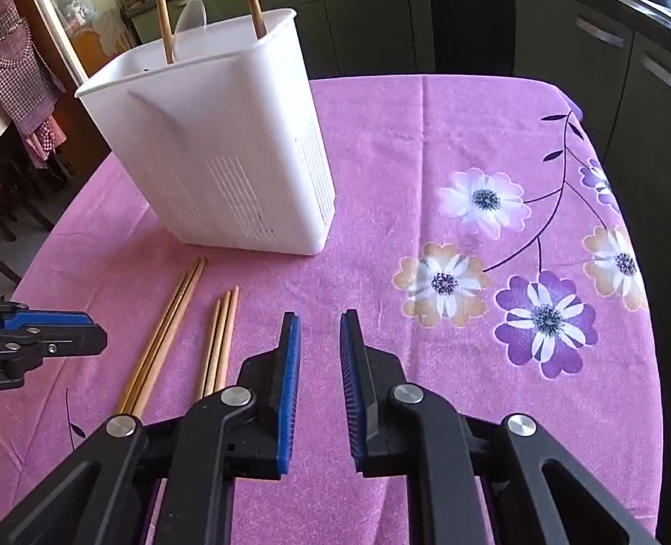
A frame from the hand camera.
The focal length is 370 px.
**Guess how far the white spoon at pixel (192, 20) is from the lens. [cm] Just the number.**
18.1

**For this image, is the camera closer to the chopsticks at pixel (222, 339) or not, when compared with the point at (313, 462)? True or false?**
false

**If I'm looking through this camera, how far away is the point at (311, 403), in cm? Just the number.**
20.5

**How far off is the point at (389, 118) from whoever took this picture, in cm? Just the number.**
35.2

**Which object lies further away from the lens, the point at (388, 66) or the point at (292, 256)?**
point at (388, 66)

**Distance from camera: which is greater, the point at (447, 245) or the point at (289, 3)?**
point at (289, 3)

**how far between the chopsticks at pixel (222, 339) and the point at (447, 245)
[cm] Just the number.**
16.6

